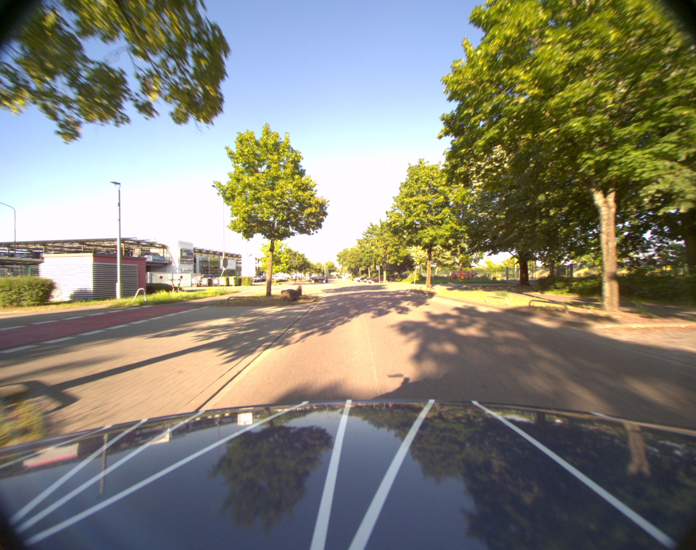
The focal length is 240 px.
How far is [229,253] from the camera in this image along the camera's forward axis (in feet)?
238

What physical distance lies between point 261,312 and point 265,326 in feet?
10.2

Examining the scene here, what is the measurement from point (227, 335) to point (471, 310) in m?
10.1

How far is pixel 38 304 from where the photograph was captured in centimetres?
1269

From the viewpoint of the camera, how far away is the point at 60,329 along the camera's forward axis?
7.23 meters

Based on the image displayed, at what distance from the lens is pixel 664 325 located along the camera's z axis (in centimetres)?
670

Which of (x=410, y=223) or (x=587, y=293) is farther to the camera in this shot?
(x=410, y=223)

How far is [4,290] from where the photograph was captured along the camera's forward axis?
470 inches

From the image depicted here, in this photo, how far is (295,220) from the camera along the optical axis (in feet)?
51.4

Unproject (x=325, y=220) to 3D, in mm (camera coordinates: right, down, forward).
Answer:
(-1539, -3650, 15608)

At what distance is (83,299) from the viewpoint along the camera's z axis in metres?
15.2

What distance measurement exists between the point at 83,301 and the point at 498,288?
31.6 meters

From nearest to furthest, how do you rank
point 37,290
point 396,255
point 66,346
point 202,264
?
point 66,346 < point 37,290 < point 396,255 < point 202,264

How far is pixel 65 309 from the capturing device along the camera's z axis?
1187 cm

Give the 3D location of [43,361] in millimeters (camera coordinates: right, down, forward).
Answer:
(-5812, 1590, 4637)

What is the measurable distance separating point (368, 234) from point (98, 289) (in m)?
37.7

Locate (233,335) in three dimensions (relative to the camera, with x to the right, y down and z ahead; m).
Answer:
(-3.24, 1.61, 6.81)

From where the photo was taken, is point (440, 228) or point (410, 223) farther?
point (410, 223)

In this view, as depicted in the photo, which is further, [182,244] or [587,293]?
[182,244]

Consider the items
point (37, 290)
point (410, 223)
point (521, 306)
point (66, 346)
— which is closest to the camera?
point (66, 346)

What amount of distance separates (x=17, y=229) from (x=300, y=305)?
62.0 meters

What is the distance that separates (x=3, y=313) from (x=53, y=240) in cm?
5090

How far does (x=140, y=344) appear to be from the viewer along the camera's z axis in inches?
230
